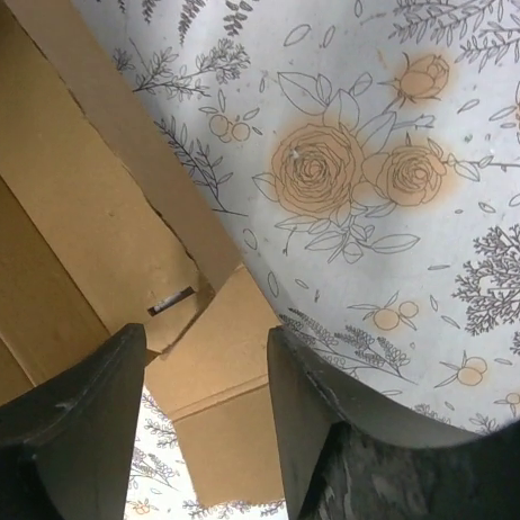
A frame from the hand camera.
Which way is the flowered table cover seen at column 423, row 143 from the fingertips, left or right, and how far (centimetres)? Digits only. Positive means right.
9.3

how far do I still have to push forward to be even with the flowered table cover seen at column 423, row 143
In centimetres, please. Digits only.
9.6

